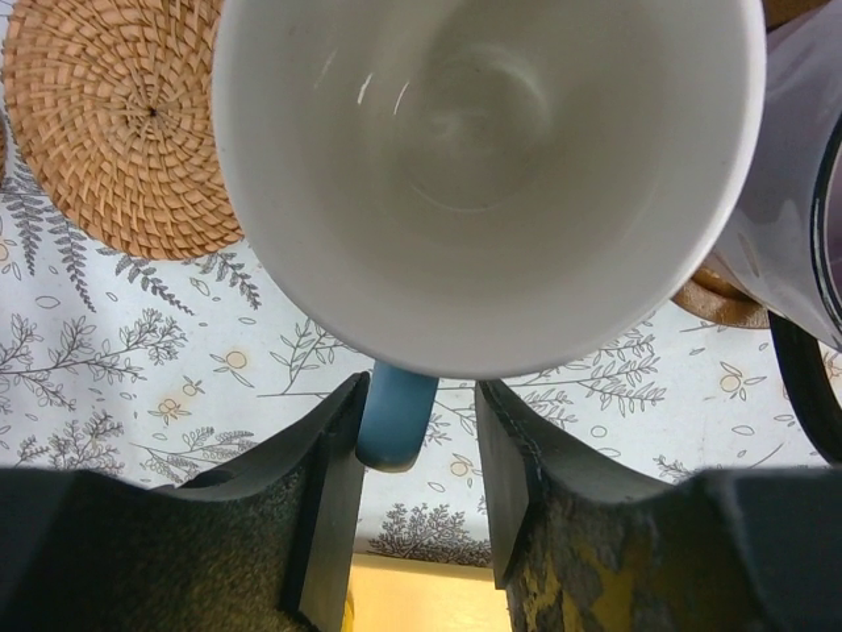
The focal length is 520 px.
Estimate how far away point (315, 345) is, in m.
0.213
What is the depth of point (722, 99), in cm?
7.6
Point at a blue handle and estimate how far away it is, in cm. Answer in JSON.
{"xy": [396, 415], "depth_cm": 10.9}
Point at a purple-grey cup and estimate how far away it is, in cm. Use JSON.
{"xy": [795, 198], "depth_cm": 9.9}
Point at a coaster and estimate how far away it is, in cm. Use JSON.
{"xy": [717, 302], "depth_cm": 18.4}
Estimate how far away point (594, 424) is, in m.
0.216
